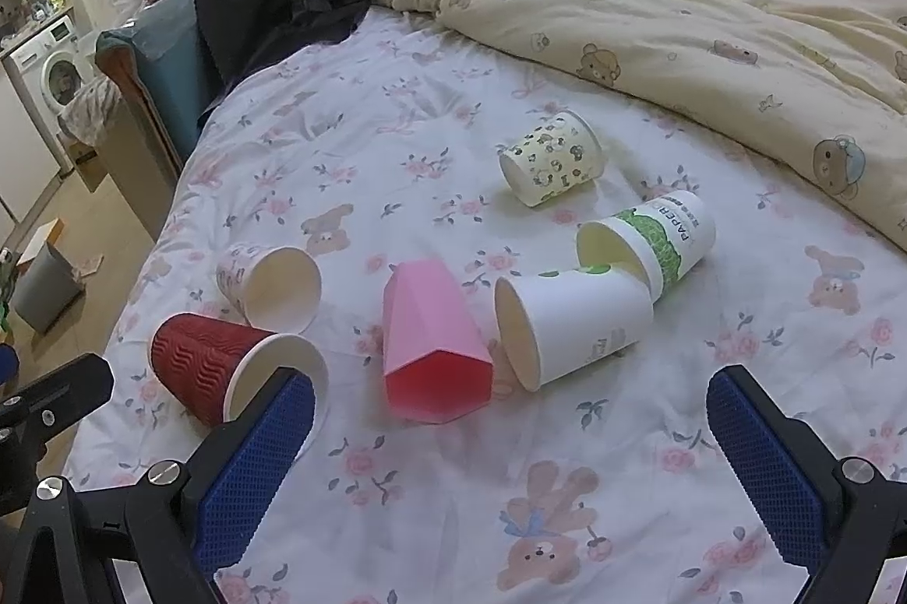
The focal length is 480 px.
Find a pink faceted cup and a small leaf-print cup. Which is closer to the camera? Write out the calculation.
Pink faceted cup: at (432, 344), depth ≈ 25.0 cm
Small leaf-print cup: at (553, 157), depth ≈ 39.5 cm
Compare the depths: 25.0 < 39.5
Closer to the camera: pink faceted cup
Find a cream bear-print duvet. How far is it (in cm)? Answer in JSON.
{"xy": [841, 52], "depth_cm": 45.3}
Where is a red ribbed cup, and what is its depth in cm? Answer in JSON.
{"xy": [218, 363], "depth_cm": 23.0}
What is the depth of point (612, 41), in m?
0.502
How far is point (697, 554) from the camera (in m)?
0.194
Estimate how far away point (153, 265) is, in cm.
38.8
